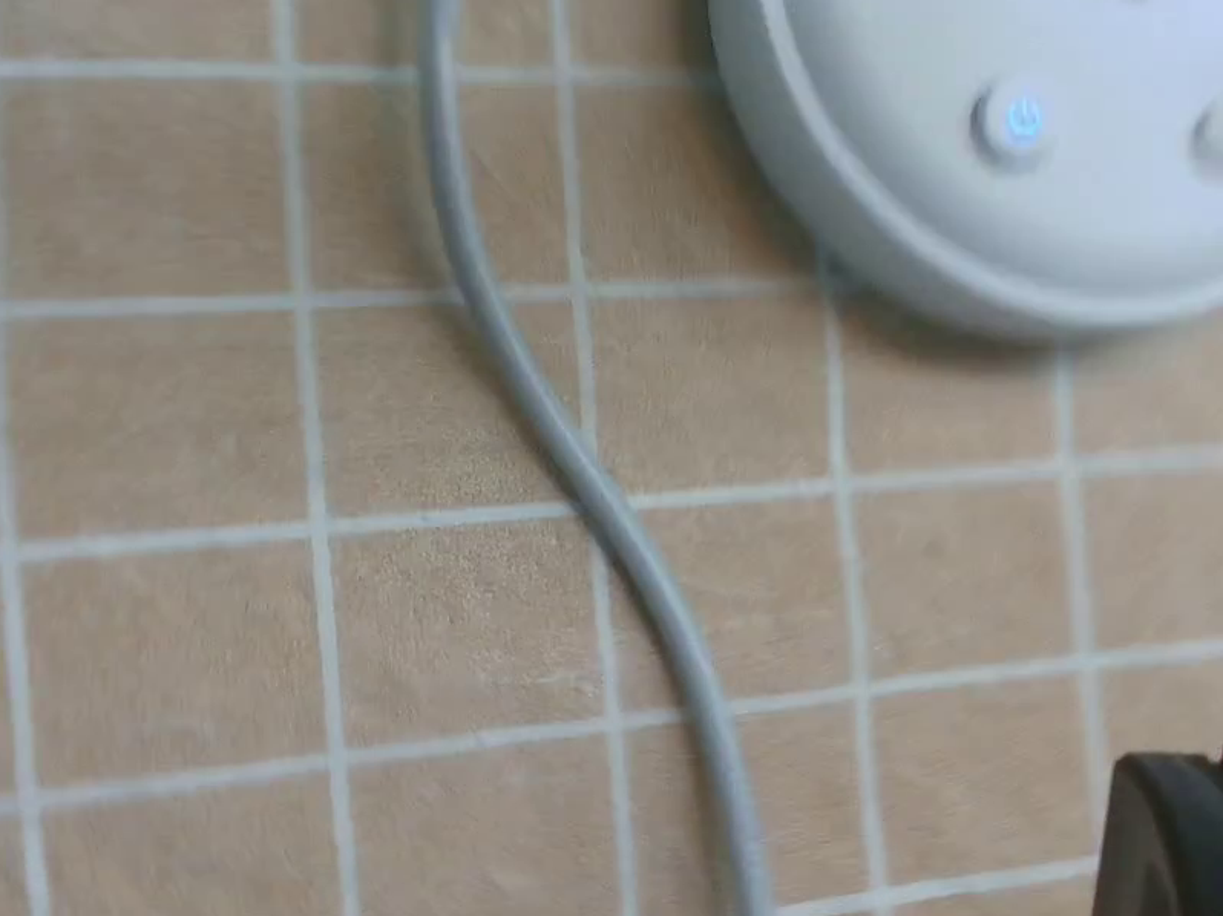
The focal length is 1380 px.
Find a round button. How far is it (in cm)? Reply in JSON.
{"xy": [1010, 112], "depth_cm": 25.5}
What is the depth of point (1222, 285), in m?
0.269
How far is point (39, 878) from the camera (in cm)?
23.1
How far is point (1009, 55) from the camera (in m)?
0.256
